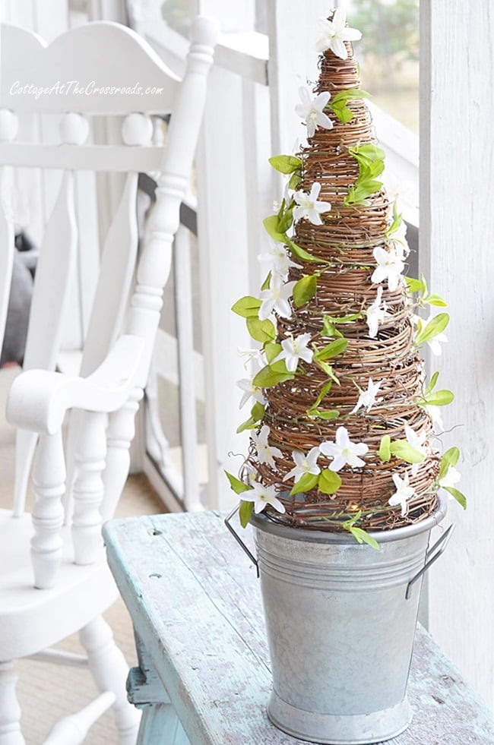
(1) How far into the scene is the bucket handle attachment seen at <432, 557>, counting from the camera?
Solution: Around 5.6 feet.
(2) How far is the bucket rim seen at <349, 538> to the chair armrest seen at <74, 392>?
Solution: 3.0 feet
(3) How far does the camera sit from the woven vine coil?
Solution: Looks like 5.2 feet.
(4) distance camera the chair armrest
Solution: Approximately 7.8 feet.
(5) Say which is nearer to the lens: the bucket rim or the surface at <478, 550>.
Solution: the bucket rim
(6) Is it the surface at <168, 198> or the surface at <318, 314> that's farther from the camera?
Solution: The surface at <168, 198>, by depth.
